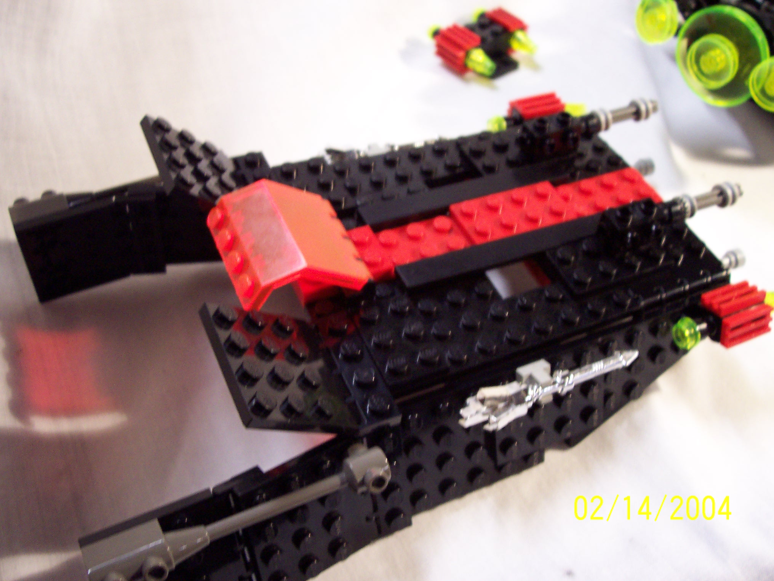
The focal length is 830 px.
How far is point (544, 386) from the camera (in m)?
0.194
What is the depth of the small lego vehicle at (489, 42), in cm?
34.3
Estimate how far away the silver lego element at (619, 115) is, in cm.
24.9
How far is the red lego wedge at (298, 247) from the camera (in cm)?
19.5
